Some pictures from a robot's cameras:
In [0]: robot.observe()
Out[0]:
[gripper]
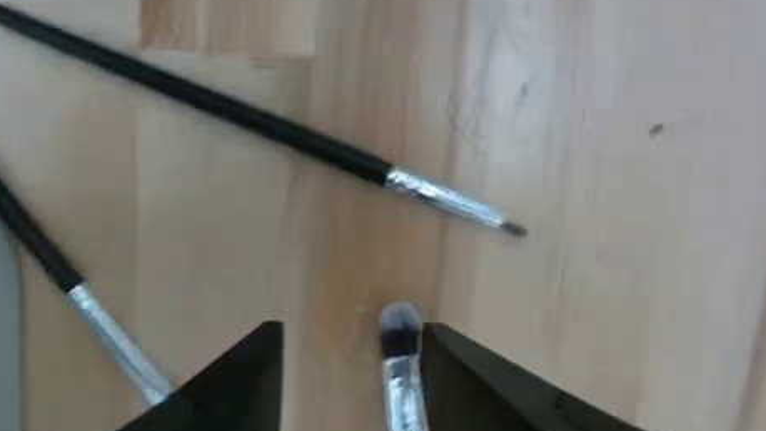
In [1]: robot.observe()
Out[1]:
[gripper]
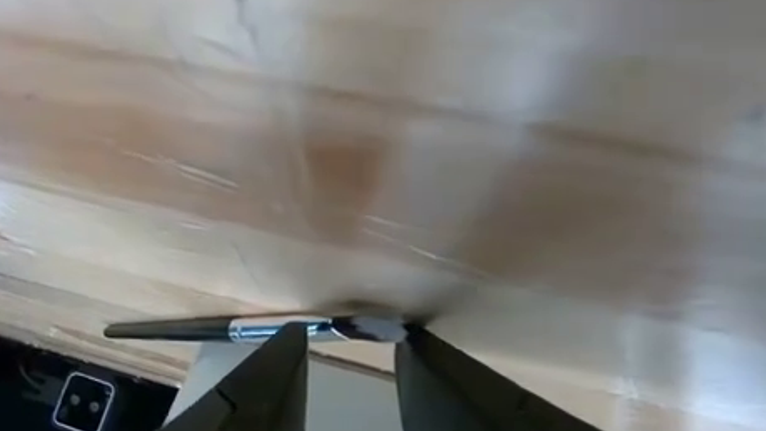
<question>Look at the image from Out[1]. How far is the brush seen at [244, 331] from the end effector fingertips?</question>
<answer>Around 1.7 inches</answer>
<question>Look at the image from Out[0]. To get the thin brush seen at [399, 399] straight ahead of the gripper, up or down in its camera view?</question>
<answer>Down</answer>
